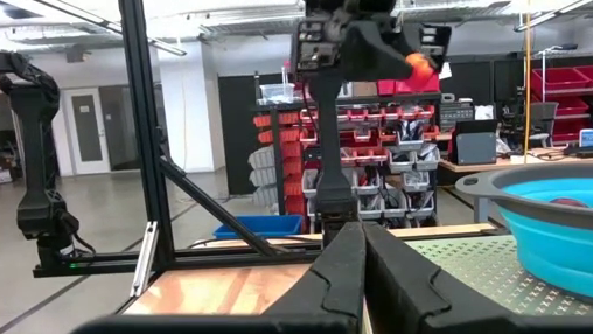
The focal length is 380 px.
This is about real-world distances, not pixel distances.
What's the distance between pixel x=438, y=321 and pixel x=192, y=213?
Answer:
417.3 centimeters
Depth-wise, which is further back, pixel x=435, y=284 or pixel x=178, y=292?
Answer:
Pixel x=178, y=292
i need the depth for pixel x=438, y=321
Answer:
5.3 centimeters
